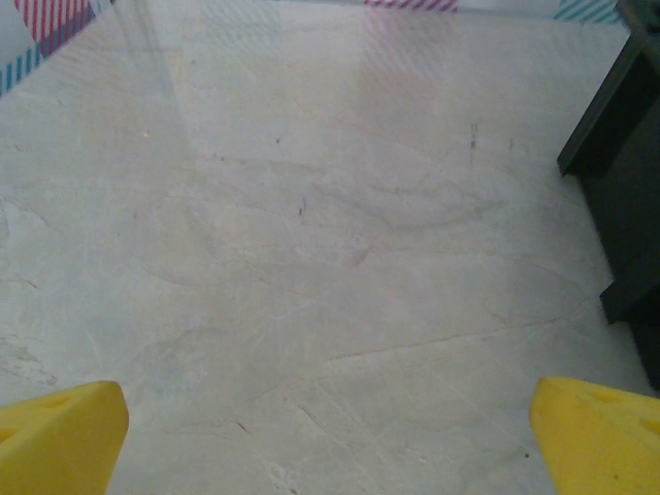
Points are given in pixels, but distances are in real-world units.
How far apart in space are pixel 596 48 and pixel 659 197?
0.24 meters

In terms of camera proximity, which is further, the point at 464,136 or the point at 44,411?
the point at 464,136

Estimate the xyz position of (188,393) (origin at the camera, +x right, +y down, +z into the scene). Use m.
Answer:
(-0.052, 0.055, 0.153)

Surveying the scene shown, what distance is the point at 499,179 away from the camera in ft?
0.75

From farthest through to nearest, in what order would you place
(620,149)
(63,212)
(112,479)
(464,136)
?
(464,136) → (63,212) → (620,149) → (112,479)

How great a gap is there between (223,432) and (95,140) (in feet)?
0.66

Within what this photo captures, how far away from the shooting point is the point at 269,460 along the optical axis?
139 millimetres

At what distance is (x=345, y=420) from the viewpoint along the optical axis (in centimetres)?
14.7

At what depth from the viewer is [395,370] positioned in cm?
15.9

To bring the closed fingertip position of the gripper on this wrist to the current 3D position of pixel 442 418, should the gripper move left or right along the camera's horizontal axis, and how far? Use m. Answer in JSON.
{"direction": "right", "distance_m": 0.043}

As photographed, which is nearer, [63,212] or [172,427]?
[172,427]

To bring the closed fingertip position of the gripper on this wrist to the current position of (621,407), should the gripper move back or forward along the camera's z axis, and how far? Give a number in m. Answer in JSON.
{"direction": "back", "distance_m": 0.020}

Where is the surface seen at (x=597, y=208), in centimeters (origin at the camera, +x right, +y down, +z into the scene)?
(13.6, -2.0, 19.9)

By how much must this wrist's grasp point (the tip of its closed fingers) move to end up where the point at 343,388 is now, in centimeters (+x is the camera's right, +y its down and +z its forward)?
(0.7, 1.8, 6.2)

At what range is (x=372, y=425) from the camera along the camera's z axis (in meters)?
0.15

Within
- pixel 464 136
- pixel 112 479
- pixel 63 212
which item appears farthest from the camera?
pixel 464 136

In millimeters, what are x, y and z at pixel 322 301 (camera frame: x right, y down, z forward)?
(-1, 23, 178)

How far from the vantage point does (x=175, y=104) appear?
0.900ft

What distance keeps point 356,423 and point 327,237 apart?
0.290ft

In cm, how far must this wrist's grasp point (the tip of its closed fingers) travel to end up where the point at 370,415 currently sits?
6.3

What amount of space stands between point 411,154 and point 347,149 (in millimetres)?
39

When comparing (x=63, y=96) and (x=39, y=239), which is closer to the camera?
(x=39, y=239)

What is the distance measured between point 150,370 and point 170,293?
0.118ft

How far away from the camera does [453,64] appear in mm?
310

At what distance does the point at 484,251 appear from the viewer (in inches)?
7.71

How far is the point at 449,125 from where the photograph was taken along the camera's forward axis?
26.0 centimetres

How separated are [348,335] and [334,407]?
0.03 metres
